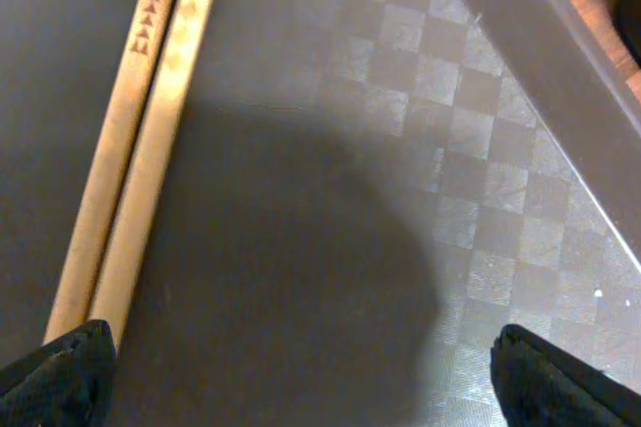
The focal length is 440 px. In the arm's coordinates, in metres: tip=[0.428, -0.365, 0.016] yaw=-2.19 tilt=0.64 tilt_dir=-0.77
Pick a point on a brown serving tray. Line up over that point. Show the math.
Brown serving tray: at (547, 53)
Where the gripper would land: (294, 335)
Offset right in the image ≈ 0.069 m
Offset up in the image ≈ 0.076 m
Image right, in the arm's axes = (cos(yaw), sin(yaw)) = (cos(-2.19), sin(-2.19)) = (-0.580, -0.814)
Image up, in the arm's axes = (-sin(yaw), cos(yaw)) = (0.814, -0.580)
Move = offset right × image right + offset up × image up = 0.069 × (-0.580, -0.814) + 0.076 × (0.814, -0.580) = (0.022, -0.100) m
Goal = tip + move = (0.428, -0.365) + (0.022, -0.100) = (0.450, -0.465) m
Distance to move = √(0.022² + (-0.100)²) = 0.102 m
Lined up before the move (within 0.02 m)? 0.102 ≥ 0.02, so no
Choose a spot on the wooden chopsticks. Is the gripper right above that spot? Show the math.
Wooden chopsticks: at (146, 148)
Where the gripper would land: (294, 335)
Offset right in the image ≈ -0.038 m
Offset up in the image ≈ 0.045 m
Image right, in the arm's axes = (cos(yaw), sin(yaw)) = (cos(-2.19), sin(-2.19)) = (-0.580, -0.814)
Image up, in the arm's axes = (-sin(yaw), cos(yaw)) = (0.814, -0.580)
Move = offset right × image right + offset up × image up = -0.038 × (-0.580, -0.814) + 0.045 × (0.814, -0.580) = (0.059, 0.005) m
Goal = tip + move = (0.428, -0.365) + (0.059, 0.005) = (0.487, -0.360) m
Distance to move = √(0.059² + 0.005²) = 0.059 m
Lined up (within 0.02 m)? 0.059 ≥ 0.02, so no
